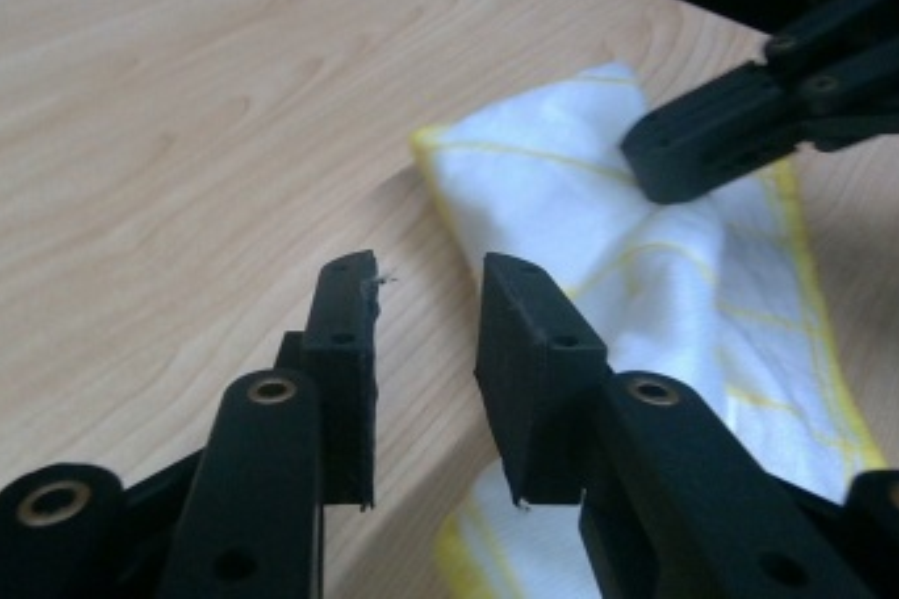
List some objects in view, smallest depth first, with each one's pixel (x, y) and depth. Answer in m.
- round metal object: [56, 503], 0.070 m
- round metal object: [645, 390], 0.085 m
- round metal object: [266, 390], 0.088 m

